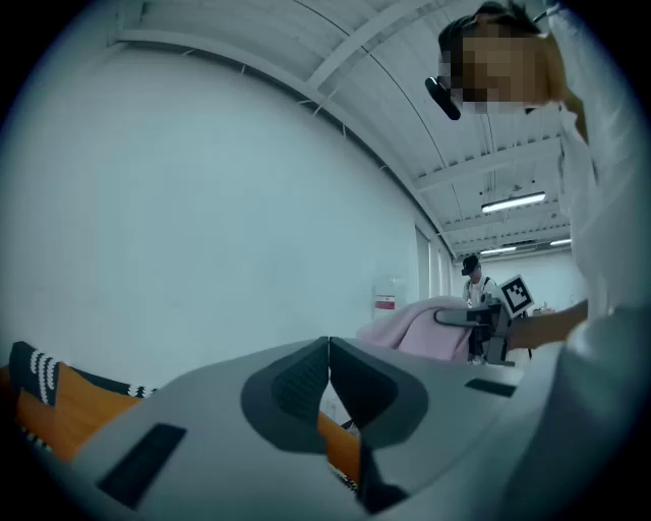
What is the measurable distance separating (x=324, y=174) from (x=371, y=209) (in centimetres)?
56.1

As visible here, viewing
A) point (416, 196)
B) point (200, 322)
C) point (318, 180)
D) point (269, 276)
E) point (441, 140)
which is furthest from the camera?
point (416, 196)

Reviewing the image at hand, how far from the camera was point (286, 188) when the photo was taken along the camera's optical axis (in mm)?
829

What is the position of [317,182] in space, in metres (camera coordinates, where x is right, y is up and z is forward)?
(-0.055, 0.535, 0.989)

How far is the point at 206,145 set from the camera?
549 millimetres

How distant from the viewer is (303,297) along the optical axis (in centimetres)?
79.8

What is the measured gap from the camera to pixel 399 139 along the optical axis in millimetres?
1413

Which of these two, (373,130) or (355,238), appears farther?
(373,130)

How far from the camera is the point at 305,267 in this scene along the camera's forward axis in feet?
2.735

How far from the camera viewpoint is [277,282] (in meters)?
0.722

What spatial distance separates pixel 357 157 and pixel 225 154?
4.136ft

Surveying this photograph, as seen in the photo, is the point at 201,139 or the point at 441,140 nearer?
the point at 201,139

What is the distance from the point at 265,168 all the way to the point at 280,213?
0.934 ft

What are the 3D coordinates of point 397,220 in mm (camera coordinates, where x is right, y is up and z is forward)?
(853, 480, 1711)

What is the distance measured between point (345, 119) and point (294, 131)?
1.914 ft

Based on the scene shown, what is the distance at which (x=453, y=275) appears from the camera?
4343 mm

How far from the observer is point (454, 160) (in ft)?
4.750

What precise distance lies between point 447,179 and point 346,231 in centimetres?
181.8

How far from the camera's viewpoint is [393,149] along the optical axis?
5.096 ft

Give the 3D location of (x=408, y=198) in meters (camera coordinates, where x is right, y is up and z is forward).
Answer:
(1.307, 0.975, 2.170)

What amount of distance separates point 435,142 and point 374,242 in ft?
4.911

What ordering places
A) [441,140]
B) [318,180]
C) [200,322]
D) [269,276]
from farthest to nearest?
[441,140]
[318,180]
[269,276]
[200,322]

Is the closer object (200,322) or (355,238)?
(200,322)
